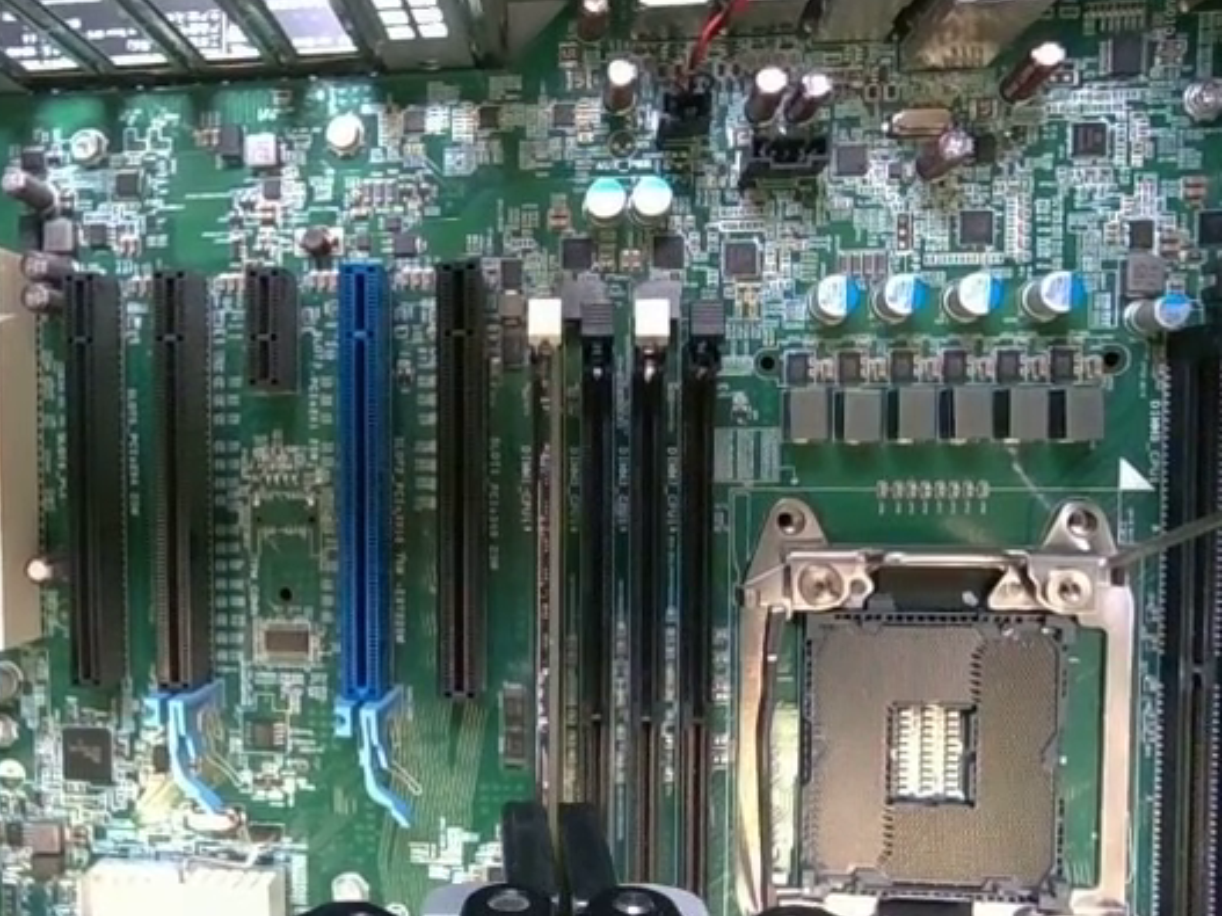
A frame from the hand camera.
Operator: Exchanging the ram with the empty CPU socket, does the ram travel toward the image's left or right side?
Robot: right
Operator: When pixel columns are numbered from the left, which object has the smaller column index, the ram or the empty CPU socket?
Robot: the ram
